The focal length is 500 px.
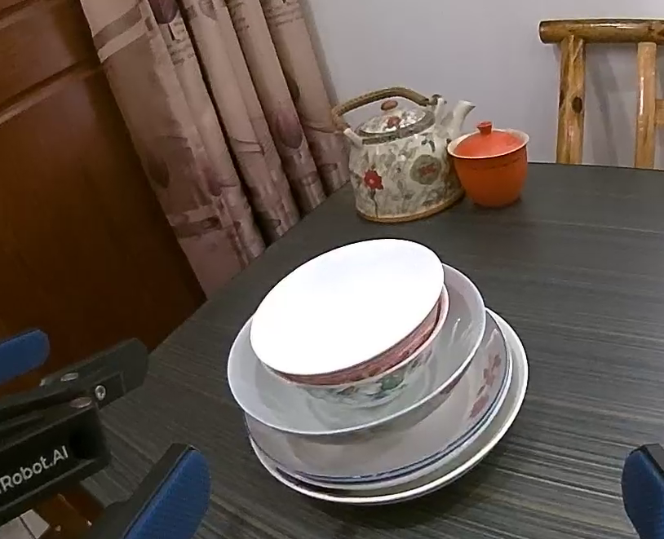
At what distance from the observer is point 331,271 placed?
0.305 metres

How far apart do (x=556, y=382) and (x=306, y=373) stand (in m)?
0.170

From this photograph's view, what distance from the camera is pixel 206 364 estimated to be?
43.4cm

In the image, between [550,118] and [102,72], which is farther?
[102,72]

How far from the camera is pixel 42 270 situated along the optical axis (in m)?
0.832

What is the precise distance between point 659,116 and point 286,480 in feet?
2.124

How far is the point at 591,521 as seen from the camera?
0.208 m

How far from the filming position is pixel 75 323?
0.892 metres

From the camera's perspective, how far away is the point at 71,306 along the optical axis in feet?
2.896

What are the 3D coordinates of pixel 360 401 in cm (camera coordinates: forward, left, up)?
(23.4, -1.3, -6.3)

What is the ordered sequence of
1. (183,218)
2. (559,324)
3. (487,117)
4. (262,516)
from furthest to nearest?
(183,218) > (487,117) > (559,324) > (262,516)

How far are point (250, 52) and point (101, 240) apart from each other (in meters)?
0.453

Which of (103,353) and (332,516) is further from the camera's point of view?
(332,516)

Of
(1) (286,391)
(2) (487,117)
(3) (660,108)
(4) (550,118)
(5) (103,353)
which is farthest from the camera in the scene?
(2) (487,117)

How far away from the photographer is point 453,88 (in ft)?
2.721

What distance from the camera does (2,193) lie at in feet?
2.480

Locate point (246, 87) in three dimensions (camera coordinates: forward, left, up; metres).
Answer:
(0.889, 0.166, 0.337)

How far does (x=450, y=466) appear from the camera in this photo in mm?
233

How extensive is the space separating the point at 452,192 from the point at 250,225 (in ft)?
1.638

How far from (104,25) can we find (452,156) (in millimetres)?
684

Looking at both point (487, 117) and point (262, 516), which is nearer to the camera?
point (262, 516)

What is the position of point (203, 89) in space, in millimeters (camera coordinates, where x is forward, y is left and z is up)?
(836, 235, 318)

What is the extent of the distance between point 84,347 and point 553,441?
0.899m
